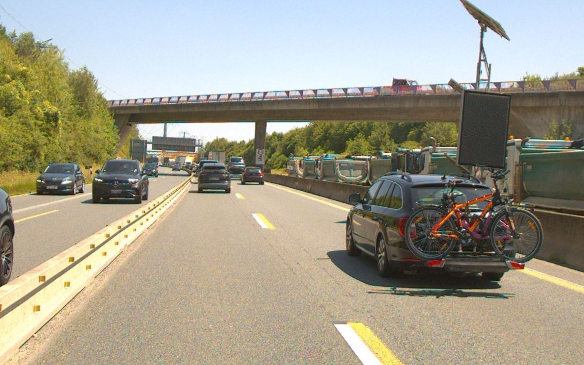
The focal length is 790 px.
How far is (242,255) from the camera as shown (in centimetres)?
1355

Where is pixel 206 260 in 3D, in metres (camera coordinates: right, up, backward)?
(-1.36, -1.19, -12.61)

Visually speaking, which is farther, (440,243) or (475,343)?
(440,243)

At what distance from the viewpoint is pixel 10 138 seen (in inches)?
1815

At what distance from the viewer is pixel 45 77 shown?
68.9 metres

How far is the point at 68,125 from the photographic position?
66386 millimetres

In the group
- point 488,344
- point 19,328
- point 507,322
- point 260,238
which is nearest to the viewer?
point 19,328

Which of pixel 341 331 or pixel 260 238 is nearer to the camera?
pixel 341 331

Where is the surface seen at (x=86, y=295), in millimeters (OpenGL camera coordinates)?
(-2367, -1238, -9022)

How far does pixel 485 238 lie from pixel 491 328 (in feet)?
7.56

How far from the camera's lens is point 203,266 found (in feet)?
39.1

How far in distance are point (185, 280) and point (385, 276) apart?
2924 mm

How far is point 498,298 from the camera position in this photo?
9.75m

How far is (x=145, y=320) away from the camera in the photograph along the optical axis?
7.79 m

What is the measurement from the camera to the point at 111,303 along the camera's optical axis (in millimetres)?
8672

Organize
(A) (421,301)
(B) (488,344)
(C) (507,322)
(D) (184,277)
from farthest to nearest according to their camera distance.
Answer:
(D) (184,277), (A) (421,301), (C) (507,322), (B) (488,344)

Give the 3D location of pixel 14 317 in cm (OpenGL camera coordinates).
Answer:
(-227, -105, -635)

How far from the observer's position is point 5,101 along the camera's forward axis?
170ft

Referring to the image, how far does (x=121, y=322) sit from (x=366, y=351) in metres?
2.42

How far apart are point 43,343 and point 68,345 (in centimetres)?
21

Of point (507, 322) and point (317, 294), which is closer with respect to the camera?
point (507, 322)

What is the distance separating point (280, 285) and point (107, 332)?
348 centimetres

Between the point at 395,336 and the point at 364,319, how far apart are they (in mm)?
917
